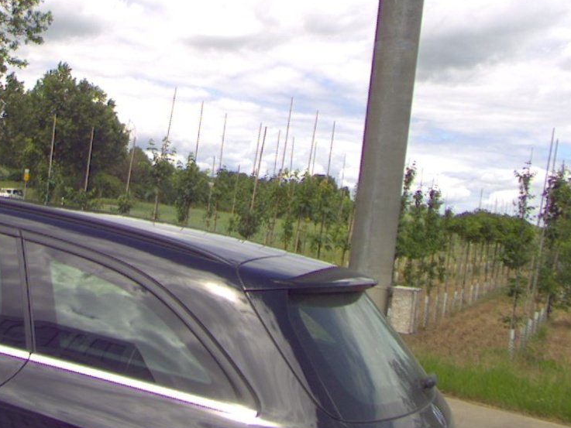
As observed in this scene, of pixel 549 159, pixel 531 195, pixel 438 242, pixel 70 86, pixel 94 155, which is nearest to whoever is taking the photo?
pixel 531 195

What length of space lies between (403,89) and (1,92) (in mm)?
47505

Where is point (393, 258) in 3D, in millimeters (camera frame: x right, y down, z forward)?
(708, 291, 5596)

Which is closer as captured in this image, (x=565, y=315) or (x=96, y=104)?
(x=565, y=315)

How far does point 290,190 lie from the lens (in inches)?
688

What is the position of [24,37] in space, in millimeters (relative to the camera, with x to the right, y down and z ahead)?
(-8879, -5873, 25049)

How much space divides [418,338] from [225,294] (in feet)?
2.02

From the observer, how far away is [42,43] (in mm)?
25315

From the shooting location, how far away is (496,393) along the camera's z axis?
11449mm

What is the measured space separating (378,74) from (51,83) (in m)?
55.6

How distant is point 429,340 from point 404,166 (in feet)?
10.7

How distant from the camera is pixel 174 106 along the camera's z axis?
17.3m

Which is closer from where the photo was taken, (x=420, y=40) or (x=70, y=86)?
(x=420, y=40)

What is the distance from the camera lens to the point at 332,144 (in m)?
20.3

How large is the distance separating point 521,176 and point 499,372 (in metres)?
5.18

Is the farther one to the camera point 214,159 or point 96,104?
point 96,104

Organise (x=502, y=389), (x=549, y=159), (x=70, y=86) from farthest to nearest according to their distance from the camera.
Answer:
(x=70, y=86)
(x=549, y=159)
(x=502, y=389)

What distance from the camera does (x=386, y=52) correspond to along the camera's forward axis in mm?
5626

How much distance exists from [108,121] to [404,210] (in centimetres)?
6385

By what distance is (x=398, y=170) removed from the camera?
560 cm

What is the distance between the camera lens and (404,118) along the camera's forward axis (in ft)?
18.4

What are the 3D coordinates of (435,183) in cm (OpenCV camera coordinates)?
(347, -73, 1980)

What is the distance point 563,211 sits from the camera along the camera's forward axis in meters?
22.4
